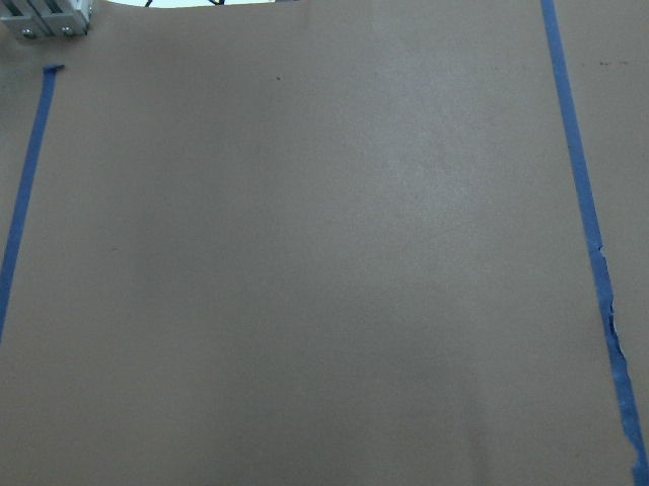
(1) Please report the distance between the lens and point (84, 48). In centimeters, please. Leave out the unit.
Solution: 38.7
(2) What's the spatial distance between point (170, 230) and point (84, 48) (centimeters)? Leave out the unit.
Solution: 18.7
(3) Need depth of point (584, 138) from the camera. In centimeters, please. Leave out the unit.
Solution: 33.5
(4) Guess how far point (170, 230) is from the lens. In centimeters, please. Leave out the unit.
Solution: 32.8
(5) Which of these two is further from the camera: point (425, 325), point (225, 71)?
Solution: point (225, 71)
